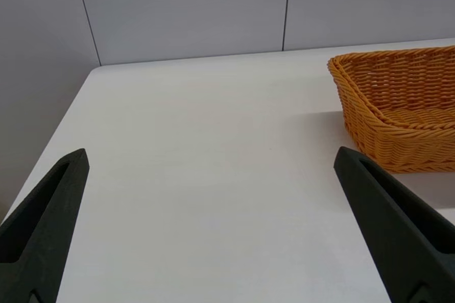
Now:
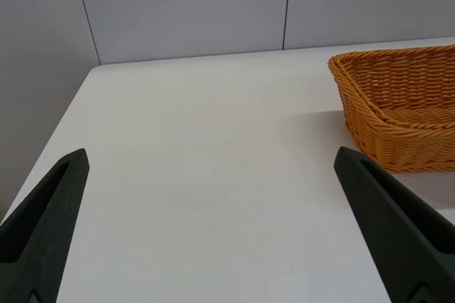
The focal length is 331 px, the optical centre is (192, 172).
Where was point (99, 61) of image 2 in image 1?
[100, 62]
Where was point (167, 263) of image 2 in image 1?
[167, 263]
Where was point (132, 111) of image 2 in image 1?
[132, 112]
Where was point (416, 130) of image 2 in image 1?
[415, 131]
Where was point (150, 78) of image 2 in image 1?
[150, 79]
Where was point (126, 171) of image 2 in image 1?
[127, 172]
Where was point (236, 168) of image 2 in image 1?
[236, 169]
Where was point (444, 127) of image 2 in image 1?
[442, 127]
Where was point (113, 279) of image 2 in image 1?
[113, 279]
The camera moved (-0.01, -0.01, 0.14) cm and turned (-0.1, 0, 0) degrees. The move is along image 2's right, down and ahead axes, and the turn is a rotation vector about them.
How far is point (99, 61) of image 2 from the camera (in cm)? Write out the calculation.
Match in image 1: (100, 62)
Lens distortion: small
Without the rotation = (100, 62) rotated by (0.1, 0, 0) degrees = (100, 61)
Parallax in x = 100 - 99 = 1 px, too small to triangulate
Estimated depth ≈ 70.3 cm
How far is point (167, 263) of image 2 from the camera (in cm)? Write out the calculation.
Match in image 1: (167, 263)
Lens distortion: small
Without the rotation = (167, 263) rotated by (0.1, 0, 0) degrees = (167, 262)
Parallax in y = 262 - 263 = -1 px, too small to triangulate
Estimated depth ≈ 33.0 cm
